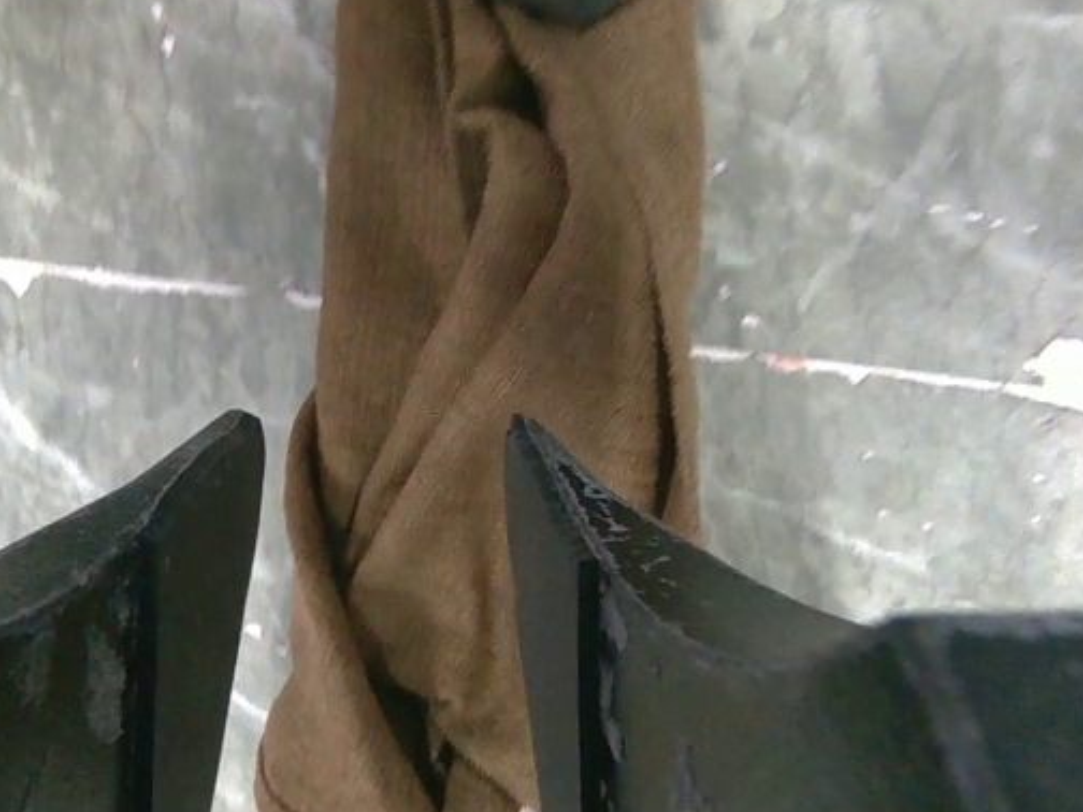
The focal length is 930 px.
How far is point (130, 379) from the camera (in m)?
0.285
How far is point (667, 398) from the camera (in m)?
0.201
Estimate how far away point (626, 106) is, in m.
0.189
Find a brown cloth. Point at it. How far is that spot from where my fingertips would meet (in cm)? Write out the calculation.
Where the fingertips would meet: pixel (380, 431), depth ≈ 14.9 cm
Brown cloth: pixel (518, 149), depth ≈ 19.1 cm
Forward = object depth - fingertip depth = 19.1 - 14.9 = 4.2 cm
Right of the fingertips ≈ 2.7 cm
Down from the fingertips ≈ -5.3 cm
Total distance = √(forward² + right² + down²) = √(4.2² + 2.7² + (-5.3)²) = 7.3 cm
